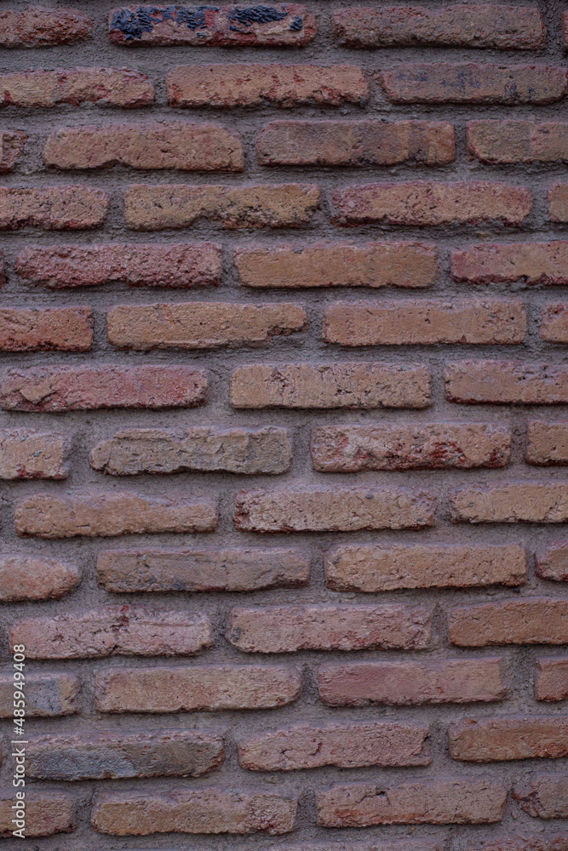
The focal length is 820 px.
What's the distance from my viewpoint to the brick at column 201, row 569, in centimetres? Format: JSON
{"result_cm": 87.8}
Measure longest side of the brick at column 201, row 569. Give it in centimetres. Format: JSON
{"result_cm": 22.6}
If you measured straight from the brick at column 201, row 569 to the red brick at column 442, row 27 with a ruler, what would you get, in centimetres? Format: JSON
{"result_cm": 64.2}
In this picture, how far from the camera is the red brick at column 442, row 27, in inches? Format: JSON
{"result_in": 35.1}
